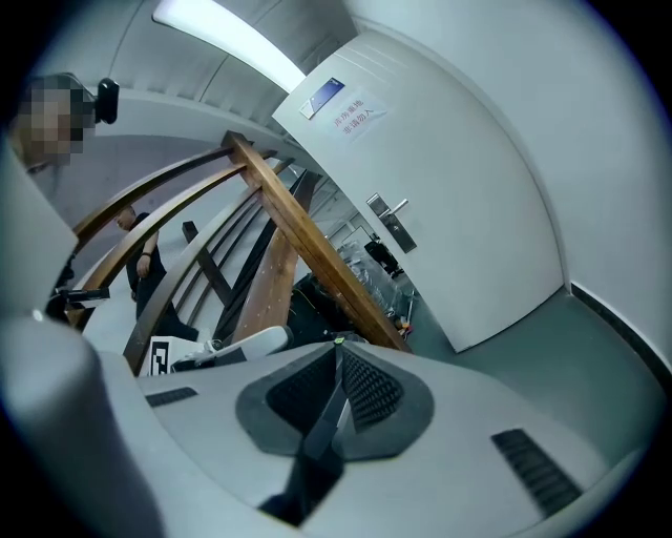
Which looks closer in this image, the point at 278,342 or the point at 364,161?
the point at 278,342

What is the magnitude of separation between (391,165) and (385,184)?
0.328ft

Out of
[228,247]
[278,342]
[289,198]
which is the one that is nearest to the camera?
[278,342]

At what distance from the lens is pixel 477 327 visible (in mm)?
778

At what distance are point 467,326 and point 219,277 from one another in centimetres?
247.2

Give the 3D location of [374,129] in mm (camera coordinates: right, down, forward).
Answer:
(186, -700, 651)

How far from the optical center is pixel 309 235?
0.952 meters

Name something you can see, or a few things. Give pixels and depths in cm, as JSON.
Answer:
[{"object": "handle", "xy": [390, 222], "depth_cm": 78.2}]

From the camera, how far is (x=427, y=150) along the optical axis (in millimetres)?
607

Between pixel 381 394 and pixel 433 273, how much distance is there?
88.2 cm

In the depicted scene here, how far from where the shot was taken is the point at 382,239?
2.720ft

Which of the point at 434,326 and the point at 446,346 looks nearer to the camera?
the point at 446,346

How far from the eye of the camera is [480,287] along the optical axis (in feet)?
2.334

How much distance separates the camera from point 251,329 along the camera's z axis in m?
0.557

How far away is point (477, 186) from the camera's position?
0.573m

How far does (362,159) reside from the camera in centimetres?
72.5

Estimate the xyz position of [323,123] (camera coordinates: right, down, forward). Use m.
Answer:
(-0.078, -0.807, 0.712)

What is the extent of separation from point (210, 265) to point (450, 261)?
238.6cm
